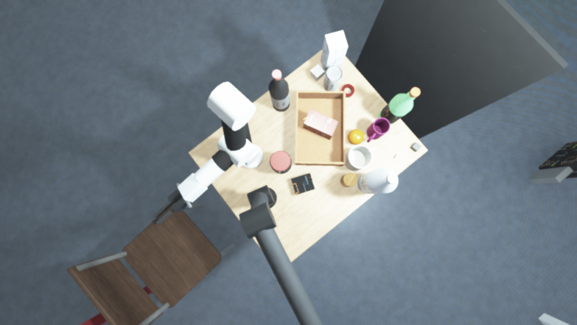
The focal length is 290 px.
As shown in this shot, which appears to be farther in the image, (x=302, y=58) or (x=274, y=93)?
(x=302, y=58)

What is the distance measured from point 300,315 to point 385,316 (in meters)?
1.55

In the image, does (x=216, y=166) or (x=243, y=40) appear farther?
(x=243, y=40)

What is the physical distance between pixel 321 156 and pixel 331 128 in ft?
0.44

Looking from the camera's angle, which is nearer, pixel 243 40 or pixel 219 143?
pixel 219 143

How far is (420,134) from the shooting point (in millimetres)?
1846

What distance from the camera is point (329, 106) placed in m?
1.25

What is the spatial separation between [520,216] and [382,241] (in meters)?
1.00

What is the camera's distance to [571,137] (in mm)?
2134

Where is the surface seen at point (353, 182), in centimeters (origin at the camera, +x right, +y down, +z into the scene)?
(25.2, 7.9, 112.7)

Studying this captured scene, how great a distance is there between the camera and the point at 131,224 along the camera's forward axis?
7.002 ft

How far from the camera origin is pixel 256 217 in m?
0.72

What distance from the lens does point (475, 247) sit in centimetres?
205.3

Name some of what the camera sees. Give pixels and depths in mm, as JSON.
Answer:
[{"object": "cylinder", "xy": [348, 180], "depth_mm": 1128}, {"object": "mug", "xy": [379, 127], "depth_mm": 1232}, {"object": "bottle", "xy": [378, 181], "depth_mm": 953}]

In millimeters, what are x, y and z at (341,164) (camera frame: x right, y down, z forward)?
(215, 9, 1169)

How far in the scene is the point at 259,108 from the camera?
1262 mm

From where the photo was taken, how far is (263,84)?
224.4 cm

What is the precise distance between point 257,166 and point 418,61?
3.069 feet
